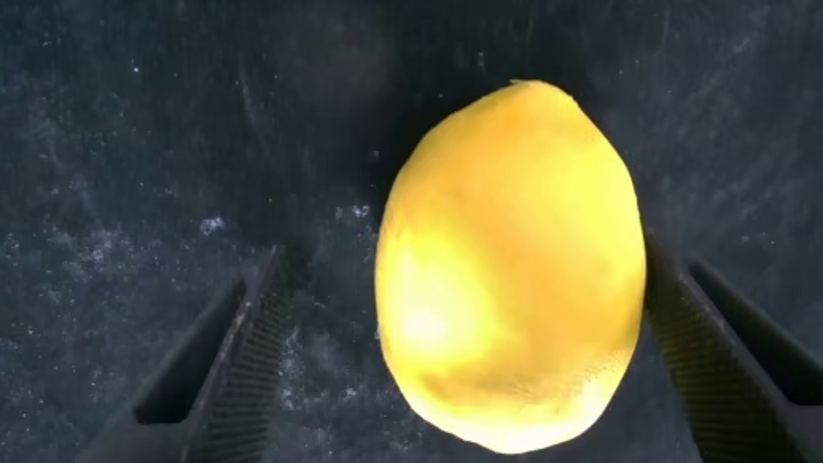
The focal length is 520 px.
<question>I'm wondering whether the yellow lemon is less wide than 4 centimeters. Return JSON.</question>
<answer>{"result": false}</answer>
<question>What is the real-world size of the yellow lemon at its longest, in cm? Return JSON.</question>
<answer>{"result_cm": 8.4}</answer>
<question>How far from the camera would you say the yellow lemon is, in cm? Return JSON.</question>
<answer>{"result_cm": 10.2}</answer>
